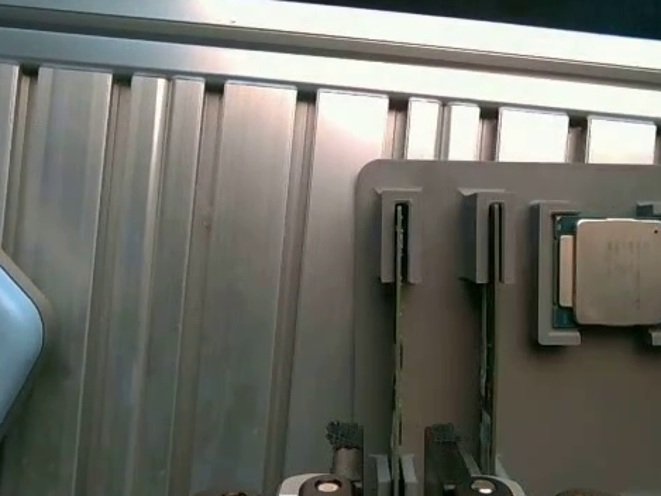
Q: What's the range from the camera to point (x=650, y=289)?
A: 0.215 m
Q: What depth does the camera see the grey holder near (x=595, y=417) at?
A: 0.230 m
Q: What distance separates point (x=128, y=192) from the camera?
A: 0.244 m
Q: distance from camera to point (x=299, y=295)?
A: 0.241 m
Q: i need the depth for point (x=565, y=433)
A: 0.231 m
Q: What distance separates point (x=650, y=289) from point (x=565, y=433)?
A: 0.070 m
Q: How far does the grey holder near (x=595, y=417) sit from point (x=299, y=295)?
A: 0.136 m
